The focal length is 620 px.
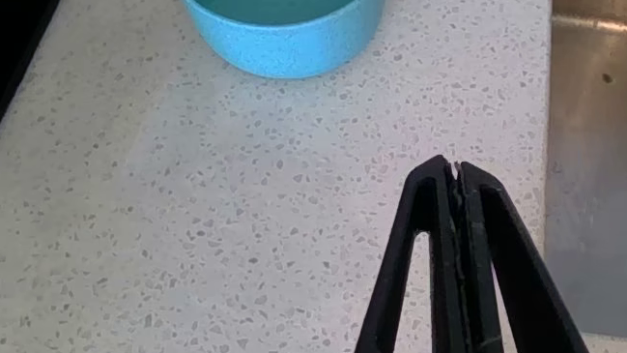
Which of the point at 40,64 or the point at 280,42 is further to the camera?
the point at 40,64

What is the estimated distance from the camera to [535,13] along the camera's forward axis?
36.7cm

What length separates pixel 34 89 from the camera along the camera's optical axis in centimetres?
36.6

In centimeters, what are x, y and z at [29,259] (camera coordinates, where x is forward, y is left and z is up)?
(31.5, 13.5, -4.0)

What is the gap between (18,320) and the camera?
0.301 meters

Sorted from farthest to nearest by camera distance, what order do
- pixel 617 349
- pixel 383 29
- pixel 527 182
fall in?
1. pixel 383 29
2. pixel 527 182
3. pixel 617 349

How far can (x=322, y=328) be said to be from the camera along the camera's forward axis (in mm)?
285

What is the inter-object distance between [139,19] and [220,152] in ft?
0.355

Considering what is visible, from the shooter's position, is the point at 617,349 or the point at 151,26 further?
the point at 151,26

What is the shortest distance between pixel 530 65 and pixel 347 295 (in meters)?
0.173

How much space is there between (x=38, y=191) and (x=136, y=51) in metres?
0.097

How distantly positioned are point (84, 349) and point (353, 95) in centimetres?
18.5

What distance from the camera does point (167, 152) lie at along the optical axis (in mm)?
339

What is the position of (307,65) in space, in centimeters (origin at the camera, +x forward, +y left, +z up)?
(33.3, 0.2, 5.8)

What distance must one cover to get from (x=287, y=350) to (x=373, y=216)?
7.8cm

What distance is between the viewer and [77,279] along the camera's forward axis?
0.308 metres

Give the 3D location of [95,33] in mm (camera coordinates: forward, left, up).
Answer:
(383, 125, 82)

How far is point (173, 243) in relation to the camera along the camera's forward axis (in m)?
0.313

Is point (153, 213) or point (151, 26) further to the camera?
point (151, 26)

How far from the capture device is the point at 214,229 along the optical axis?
31.4cm

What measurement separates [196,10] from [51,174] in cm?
11.3

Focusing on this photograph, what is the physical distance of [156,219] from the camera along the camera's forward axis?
32.0cm

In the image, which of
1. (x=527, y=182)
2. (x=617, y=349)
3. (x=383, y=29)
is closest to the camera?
(x=617, y=349)
